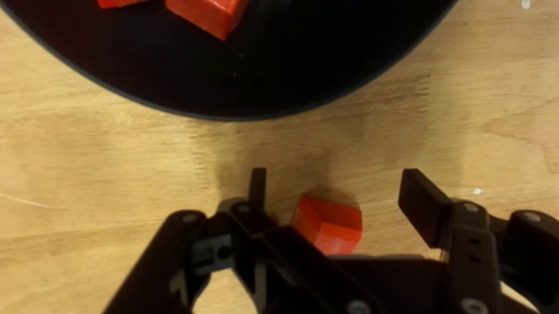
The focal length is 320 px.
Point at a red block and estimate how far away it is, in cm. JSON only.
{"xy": [331, 230], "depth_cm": 17.2}
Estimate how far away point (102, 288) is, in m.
0.22
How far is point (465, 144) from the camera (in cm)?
19.0
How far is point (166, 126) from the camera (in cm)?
18.0
